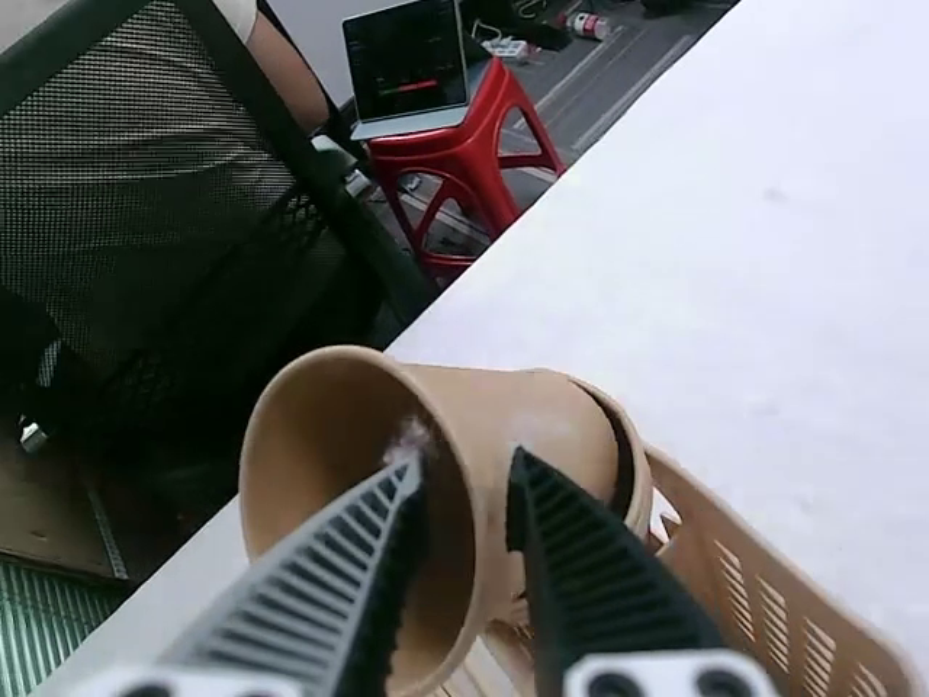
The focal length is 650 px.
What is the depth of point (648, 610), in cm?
9.0
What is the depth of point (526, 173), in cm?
168.1
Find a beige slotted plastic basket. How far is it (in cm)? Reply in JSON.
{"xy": [817, 652], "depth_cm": 18.9}
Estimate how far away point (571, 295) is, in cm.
45.8
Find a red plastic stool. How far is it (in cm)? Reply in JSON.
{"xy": [459, 153], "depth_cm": 120.2}
